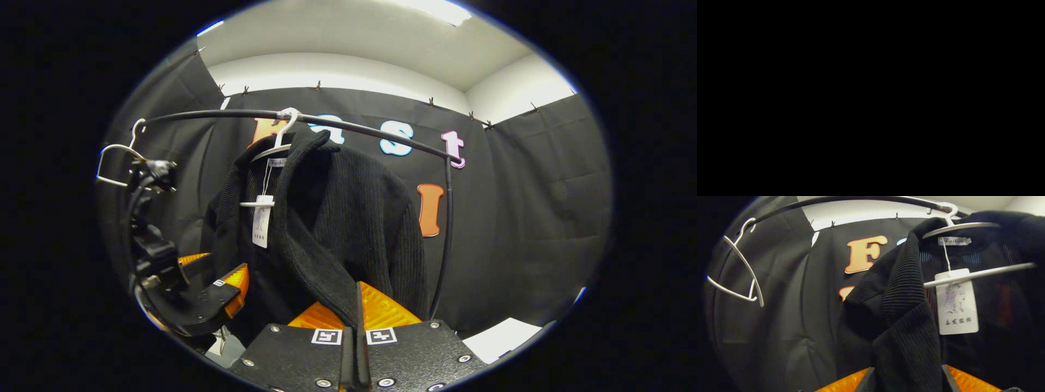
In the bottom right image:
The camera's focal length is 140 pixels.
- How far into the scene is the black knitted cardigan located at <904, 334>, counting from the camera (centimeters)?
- Somewhere near 11.5 centimeters.
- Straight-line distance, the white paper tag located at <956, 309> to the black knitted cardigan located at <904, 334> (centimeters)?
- Around 6.9 centimeters.
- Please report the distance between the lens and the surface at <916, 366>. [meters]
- It's roughly 0.096 meters from the lens.
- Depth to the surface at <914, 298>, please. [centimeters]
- About 12.1 centimeters.
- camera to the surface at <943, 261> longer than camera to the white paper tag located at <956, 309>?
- yes
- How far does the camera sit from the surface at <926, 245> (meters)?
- 0.174 meters or so.
